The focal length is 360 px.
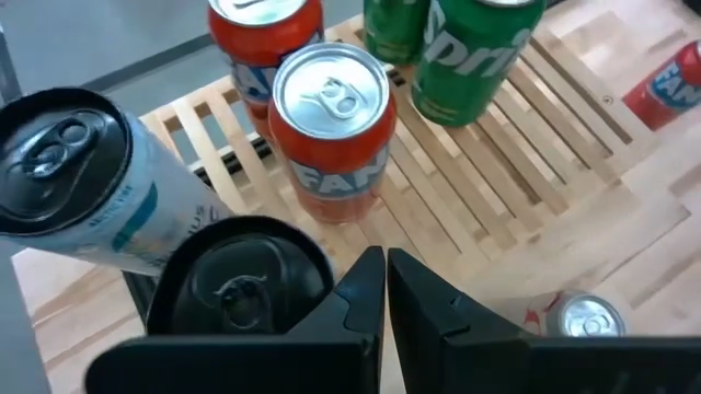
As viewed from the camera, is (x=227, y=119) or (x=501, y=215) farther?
(x=227, y=119)

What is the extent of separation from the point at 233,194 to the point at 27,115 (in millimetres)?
159

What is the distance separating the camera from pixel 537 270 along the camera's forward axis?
0.427 m

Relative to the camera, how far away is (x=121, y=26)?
163.0 cm

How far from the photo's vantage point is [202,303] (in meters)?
0.101

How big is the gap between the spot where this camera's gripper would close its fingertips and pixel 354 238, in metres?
0.156

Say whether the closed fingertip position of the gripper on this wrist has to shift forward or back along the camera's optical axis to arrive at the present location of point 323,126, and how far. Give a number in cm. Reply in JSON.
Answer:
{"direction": "forward", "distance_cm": 5.0}

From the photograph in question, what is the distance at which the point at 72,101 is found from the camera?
0.404 feet

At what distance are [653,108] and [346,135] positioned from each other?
496 mm

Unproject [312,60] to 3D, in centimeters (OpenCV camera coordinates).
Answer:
(-2.0, -6.7, 17.1)

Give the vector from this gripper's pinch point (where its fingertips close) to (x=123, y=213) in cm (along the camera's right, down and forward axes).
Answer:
(-8.8, -1.4, 0.9)

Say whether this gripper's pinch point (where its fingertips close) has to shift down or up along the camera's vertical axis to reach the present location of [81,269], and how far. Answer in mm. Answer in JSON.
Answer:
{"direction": "down", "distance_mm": 64}

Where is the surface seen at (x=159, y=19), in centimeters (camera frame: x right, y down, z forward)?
(-91.1, -85.0, 164.7)

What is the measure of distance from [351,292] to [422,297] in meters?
0.015

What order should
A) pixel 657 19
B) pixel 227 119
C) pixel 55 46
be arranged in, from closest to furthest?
1. pixel 227 119
2. pixel 657 19
3. pixel 55 46

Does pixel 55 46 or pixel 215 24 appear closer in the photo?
pixel 215 24

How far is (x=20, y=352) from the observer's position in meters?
1.159

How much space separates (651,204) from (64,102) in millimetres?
594

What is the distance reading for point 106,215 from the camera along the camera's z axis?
0.114 m

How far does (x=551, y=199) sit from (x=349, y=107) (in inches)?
7.89

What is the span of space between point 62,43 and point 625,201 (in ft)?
7.048

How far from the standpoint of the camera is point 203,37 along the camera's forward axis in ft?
5.302

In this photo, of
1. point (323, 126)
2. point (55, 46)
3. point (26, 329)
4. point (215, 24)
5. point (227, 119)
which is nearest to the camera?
point (323, 126)

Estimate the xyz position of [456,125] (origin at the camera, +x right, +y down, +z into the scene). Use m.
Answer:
(0.083, -0.061, 0.287)

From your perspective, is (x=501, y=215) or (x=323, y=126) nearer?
(x=323, y=126)

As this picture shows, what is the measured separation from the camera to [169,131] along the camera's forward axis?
0.304 meters

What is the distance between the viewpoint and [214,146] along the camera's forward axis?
305mm
